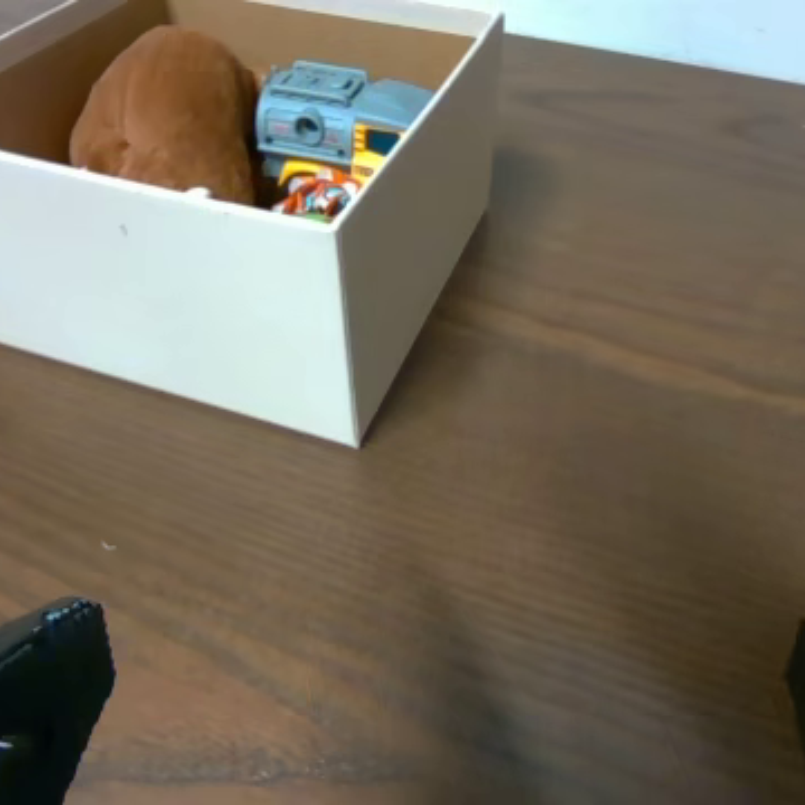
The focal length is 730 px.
Query: Up or down, and how much, to bring the fingers in line with the brown plush toy located at x=164, y=126 in the wrist camera picture in centimeters? Leave out the unit. Positive means up.
Result: 4.9
Query: Robot self-check: advance 47 cm in gripper direction; still short of the brown plush toy located at x=164, y=126?
Result: No.
Query: The brown plush toy located at x=164, y=126 — left of the gripper or not?
Result: Yes.
